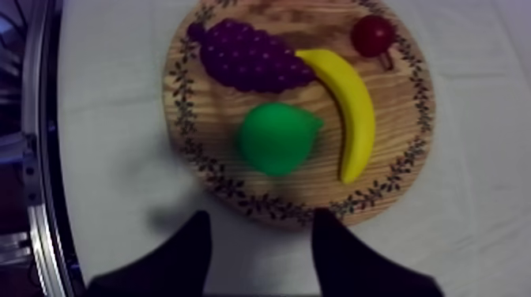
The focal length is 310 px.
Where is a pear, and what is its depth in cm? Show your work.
Position in the image: (279, 129)
Opposite edges: (242, 123), (310, 153)
Apparent size = sqrt((310 - 242)**2 + (153 - 123)**2) = 74 px
True size ~ 6.0 cm
Depth = focal length * true size / apparent size = 310 * 6.0 / 74 = 25.1 cm
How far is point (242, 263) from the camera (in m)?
0.280
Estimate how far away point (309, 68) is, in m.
0.281
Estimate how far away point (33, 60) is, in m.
0.264
